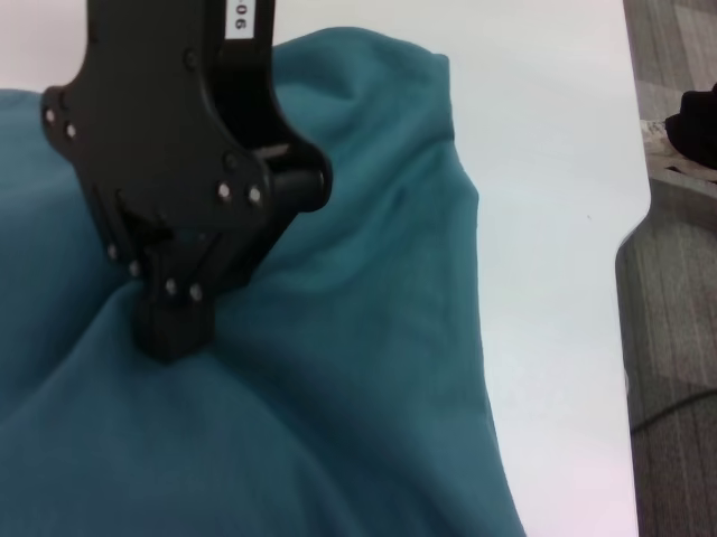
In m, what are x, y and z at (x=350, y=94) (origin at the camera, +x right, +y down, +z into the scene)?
(0.000, -0.086, 0.330)

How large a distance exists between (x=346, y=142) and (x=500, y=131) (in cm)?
11.0

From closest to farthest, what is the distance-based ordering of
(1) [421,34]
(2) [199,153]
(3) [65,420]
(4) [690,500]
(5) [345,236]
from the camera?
1. (2) [199,153]
2. (3) [65,420]
3. (5) [345,236]
4. (1) [421,34]
5. (4) [690,500]

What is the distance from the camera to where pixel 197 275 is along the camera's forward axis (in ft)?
0.68

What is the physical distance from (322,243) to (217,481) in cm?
11.1

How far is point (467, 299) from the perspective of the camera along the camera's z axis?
0.30 meters

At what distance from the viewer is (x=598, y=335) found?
1.021ft

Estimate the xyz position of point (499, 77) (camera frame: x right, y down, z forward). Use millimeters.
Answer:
(91, -120, 421)

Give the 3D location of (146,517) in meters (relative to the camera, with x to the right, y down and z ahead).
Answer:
(-0.067, 0.081, 0.227)

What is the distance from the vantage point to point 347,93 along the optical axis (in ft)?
1.08

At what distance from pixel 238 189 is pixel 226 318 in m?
0.10

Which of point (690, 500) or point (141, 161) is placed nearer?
point (141, 161)

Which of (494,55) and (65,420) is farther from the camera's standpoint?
(494,55)

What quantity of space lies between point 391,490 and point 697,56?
1.90 metres

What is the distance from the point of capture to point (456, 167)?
0.34 meters

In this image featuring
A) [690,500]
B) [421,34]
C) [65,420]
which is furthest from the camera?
[690,500]

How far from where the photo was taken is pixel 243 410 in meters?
0.25

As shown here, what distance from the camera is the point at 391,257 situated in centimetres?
30.7

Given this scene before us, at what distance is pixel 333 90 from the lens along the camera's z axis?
0.33m

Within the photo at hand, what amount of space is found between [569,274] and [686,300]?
41.25 inches

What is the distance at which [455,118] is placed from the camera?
0.39 meters

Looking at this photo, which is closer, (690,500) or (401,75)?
(401,75)

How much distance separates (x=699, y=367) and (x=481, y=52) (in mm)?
948
